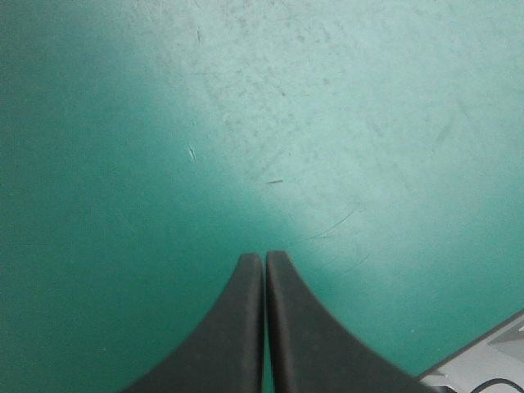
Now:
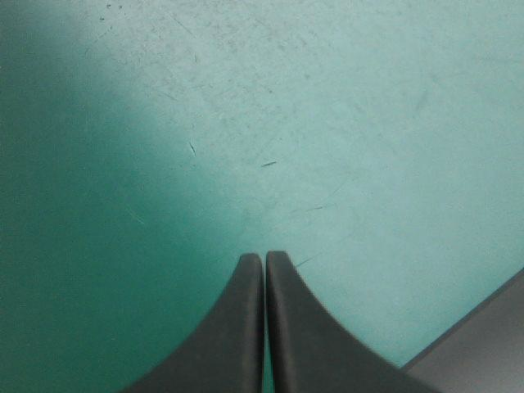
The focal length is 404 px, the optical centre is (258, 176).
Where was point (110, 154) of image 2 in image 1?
[94, 145]
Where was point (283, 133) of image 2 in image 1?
[293, 147]
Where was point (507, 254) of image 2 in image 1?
[494, 303]
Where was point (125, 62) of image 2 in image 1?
[110, 26]
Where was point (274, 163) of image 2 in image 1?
[281, 181]
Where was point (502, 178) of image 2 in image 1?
[506, 228]
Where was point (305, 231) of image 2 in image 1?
[306, 259]
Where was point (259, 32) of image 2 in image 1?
[276, 12]
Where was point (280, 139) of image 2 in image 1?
[289, 154]
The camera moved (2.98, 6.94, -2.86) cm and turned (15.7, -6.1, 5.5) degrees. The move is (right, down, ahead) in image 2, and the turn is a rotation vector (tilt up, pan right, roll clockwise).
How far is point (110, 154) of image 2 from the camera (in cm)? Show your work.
Same point in image 1: (94, 145)
Lens distortion: small
Corrected for the turn = (94, 145) rotated by (-15.7, 6.1, -5.5) degrees = (143, 270)
Disparity in y = 270 - 154 = 116 px
Pixels from centre = 270 - 176 = 94 px
Depth = (focal length * move down - pixels from centre * move ahead) / disparity = (404 * 6.94 - 94 * (-2.86)) / 116 = (2803.76 - (-268.84)) / 116 = 3072.6 / 116 = 26.5 cm
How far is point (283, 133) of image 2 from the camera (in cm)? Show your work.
Same point in image 1: (293, 147)
Lens distortion: small
Corrected for the turn = (293, 147) rotated by (-15.7, 6.1, -5.5) degrees = (340, 254)
Disparity in y = 254 - 133 = 121 px
Pixels from centre = 254 - 176 = 78 px
Depth = (focal length * move down - pixels from centre * move ahead) / disparity = (404 * 6.94 - 78 * (-2.86)) / 121 = (2803.76 - (-223.08)) / 121 = 3026.84 / 121 = 25.0 cm
